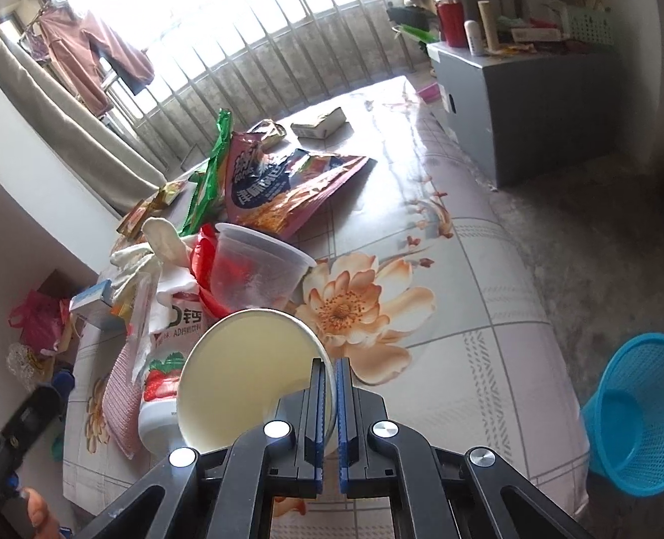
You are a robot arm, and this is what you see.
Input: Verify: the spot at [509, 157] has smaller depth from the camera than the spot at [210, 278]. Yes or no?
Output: No
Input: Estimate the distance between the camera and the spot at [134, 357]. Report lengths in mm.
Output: 206 millimeters
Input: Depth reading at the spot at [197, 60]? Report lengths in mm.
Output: 1530 millimeters
